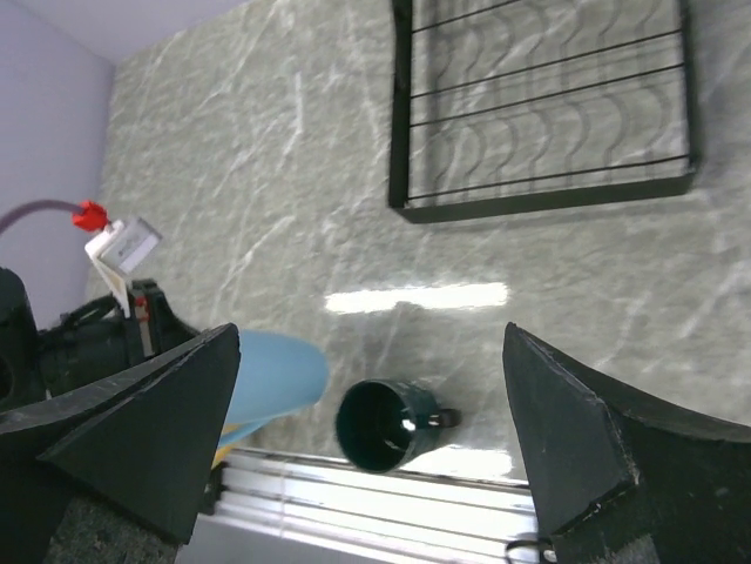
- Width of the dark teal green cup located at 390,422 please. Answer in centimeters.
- 9.2 centimeters.
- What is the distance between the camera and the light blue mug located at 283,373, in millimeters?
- 393 millimeters.
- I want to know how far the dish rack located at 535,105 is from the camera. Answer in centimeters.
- 50.7 centimeters.
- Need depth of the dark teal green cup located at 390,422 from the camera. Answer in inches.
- 19.8 inches.
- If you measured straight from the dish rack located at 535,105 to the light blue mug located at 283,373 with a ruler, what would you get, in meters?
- 0.389 meters.
